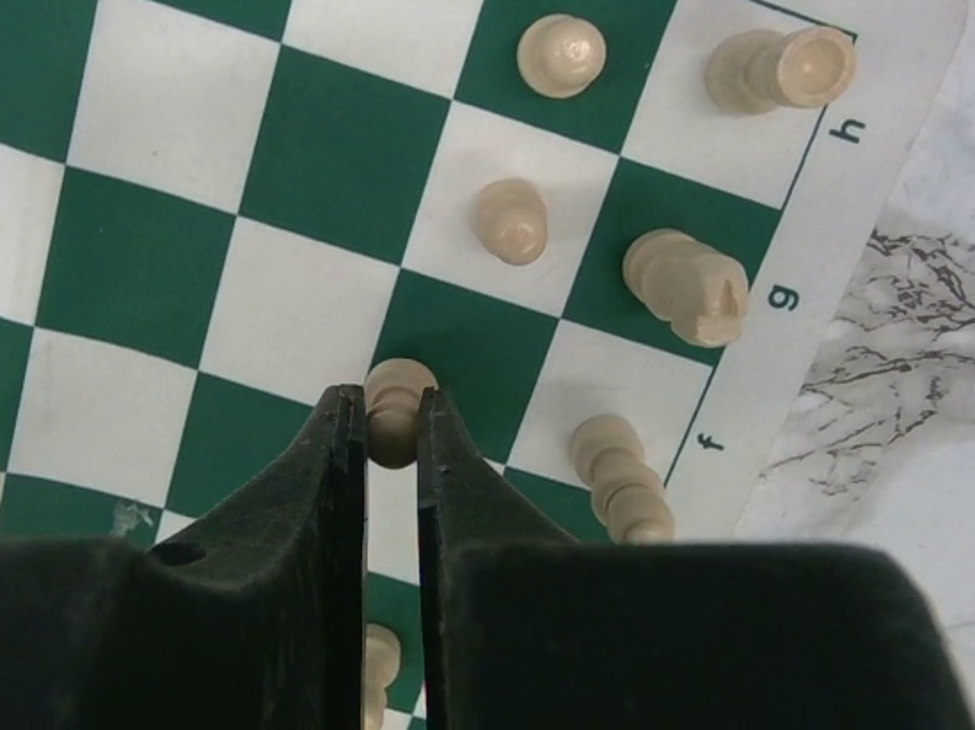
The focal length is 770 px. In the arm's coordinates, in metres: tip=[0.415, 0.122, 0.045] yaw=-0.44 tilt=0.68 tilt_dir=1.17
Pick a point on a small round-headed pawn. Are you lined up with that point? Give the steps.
Small round-headed pawn: pixel (562, 47)
Spot straight below the gripper: (404, 371)
Gap right in the image ≈ 0.030 m
Gap up in the image ≈ 0.066 m
Image right, in the arm's axes = (cos(yaw), sin(yaw)) = (cos(-0.44), sin(-0.44)) = (0.905, -0.426)
Image up, in the arm's axes = (-sin(yaw), cos(yaw)) = (0.426, 0.905)
Move = gap right × image right + gap up × image up = 0.030 × (0.905, -0.426) + 0.066 × (0.426, 0.905) = (0.055, 0.047) m
New position = tip + move = (0.415, 0.122) + (0.055, 0.047) = (0.470, 0.169) m
Distance to move = √(0.055² + 0.047²) = 0.072 m
Lined up (within 0.02 m)? 0.072 ≥ 0.02, so no
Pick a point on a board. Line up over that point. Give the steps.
Board: pixel (96, 125)
Spot straight below the gripper: (404, 371)
Gap right in the image ≈ -0.064 m
Gap up in the image ≈ 0.055 m
Image right, in the arm's axes = (cos(yaw), sin(yaw)) = (cos(-0.44), sin(-0.44)) = (0.905, -0.426)
Image up, in the arm's axes = (-sin(yaw), cos(yaw)) = (0.426, 0.905)
Move = gap right × image right + gap up × image up = -0.064 × (0.905, -0.426) + 0.055 × (0.426, 0.905) = (-0.034, 0.077) m
New position = tip + move = (0.415, 0.122) + (-0.034, 0.077) = (0.381, 0.199) m
Distance to move = √((-0.034)² + 0.077²) = 0.084 m
Already lined up (within 0.02 m)? 0.084 ≥ 0.02, so no
